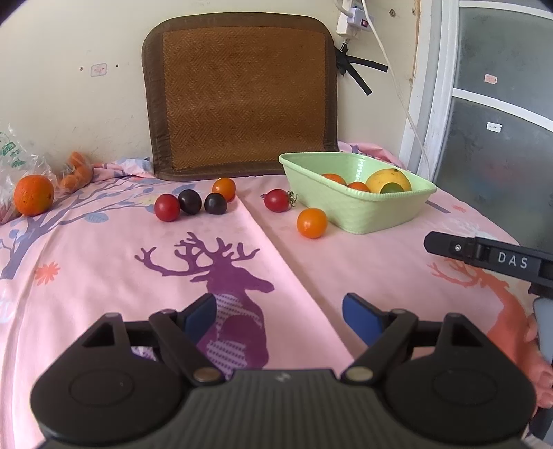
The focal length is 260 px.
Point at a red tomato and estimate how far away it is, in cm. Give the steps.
Location: (277, 199)
Opposite edges: (264, 200), (294, 200)
Size in pixels = 294 - 264 = 30 px
Actual size ≈ 3.6 cm
Depth = focal length · actual size / size in pixels = 260 · 3.6 / 30 = 31.2 cm
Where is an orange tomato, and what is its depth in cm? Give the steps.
Location: (312, 223)
Opposite edges: (297, 219), (327, 227)
Size in pixels = √((327 - 297)² + (227 - 219)²) = 31 px
Actual size ≈ 3.0 cm
Depth = focal length · actual size / size in pixels = 260 · 3.0 / 31 = 25.2 cm
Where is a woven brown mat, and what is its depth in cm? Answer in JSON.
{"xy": [242, 93], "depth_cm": 43.0}
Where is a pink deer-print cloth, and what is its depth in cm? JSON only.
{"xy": [104, 269], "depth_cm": 18.0}
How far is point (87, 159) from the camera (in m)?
0.37
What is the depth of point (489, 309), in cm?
18.1
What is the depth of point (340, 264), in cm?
22.3
